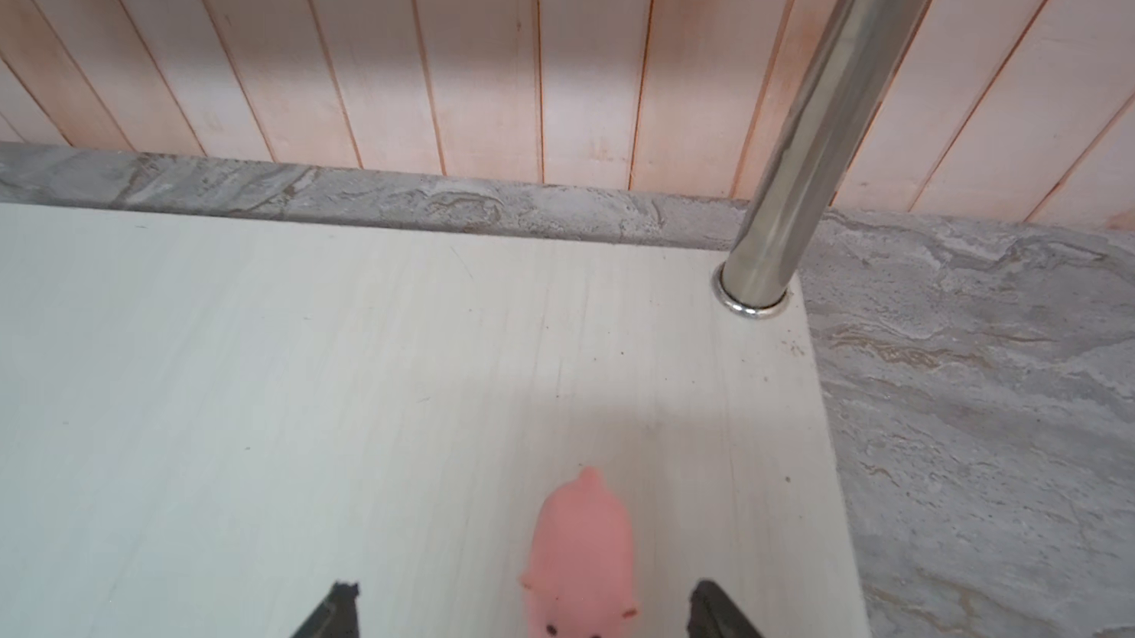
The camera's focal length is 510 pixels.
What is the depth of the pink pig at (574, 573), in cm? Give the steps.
Actual size ≈ 3.1 cm
Edges: (520, 577), (633, 569)
Apparent size = √((633 - 520)² + (577 - 569)²) = 113 px
Distance = focal length · actual size / apparent size = 510 · 3.1 / 113 = 14.0 cm
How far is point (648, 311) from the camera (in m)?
0.22
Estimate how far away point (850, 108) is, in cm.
15.0
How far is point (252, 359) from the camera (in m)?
0.22
